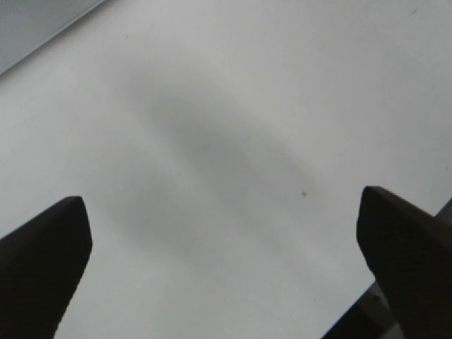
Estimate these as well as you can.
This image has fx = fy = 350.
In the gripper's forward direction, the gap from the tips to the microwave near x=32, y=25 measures 21 cm.
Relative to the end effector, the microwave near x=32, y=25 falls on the left.
